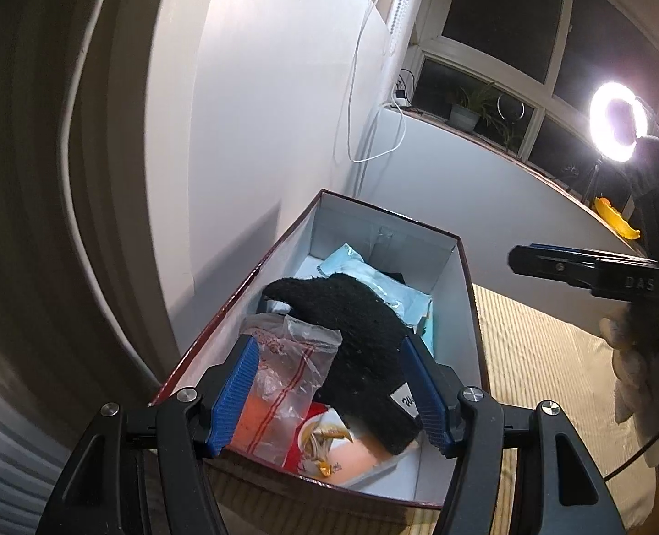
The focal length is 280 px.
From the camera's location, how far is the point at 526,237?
660 millimetres

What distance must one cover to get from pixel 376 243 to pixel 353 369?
0.209 m

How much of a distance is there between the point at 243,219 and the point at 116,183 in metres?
0.149

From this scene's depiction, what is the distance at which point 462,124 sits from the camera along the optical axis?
3.469 ft

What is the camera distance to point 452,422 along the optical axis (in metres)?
0.065

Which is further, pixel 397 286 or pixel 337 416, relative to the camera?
pixel 397 286

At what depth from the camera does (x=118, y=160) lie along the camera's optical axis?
0.360ft

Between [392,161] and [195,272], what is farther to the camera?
[392,161]

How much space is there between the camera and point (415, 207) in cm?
73.6

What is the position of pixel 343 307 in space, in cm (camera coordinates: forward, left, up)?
(23.1, -1.1, -3.3)

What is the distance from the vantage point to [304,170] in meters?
0.369

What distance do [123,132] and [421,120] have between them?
69.5 centimetres

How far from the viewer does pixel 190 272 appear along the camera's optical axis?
200 mm

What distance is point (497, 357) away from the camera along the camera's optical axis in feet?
1.028

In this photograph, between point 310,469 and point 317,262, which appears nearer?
point 310,469

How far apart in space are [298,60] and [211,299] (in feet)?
0.812

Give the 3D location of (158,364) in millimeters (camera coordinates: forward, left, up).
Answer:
(235, 172, -98)

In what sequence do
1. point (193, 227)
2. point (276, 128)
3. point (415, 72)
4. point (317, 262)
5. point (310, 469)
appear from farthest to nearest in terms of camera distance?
1. point (415, 72)
2. point (317, 262)
3. point (276, 128)
4. point (193, 227)
5. point (310, 469)

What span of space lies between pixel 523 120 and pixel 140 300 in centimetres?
157.5

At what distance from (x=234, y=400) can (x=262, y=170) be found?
0.227 meters

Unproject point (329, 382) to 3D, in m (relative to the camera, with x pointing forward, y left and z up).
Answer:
(0.178, 0.000, -0.077)

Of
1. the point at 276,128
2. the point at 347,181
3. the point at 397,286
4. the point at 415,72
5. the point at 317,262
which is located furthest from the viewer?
the point at 415,72

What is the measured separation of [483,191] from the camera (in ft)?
2.123
